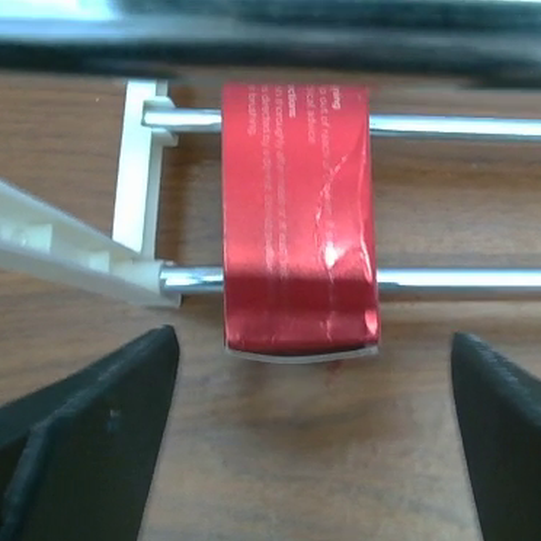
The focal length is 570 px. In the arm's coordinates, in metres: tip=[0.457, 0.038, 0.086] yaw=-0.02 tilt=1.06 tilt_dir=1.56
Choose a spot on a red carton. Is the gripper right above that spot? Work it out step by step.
Red carton: at (298, 233)
Spot straight below the gripper: (312, 345)
Gap right in the image ~ -0.004 m
Gap up in the image ~ 0.028 m
Image right, in the arm's axes = (cos(yaw), sin(yaw)) = (cos(-0.02), sin(-0.02)) = (1.000, -0.020)
Image up, in the arm's axes = (-sin(yaw), cos(yaw)) = (0.020, 1.000)
Move = gap right * image right + gap up * image up = -0.004 * (1.000, -0.020) + 0.028 * (0.020, 1.000) = (-0.003, 0.028) m
New position = tip + move = (0.457, 0.038) + (-0.003, 0.028) = (0.454, 0.066) m
Distance to move = sqrt((-0.003)**2 + 0.028**2) = 0.028 m
Lined up (within 0.02 m)? 0.028 >= 0.02, so no
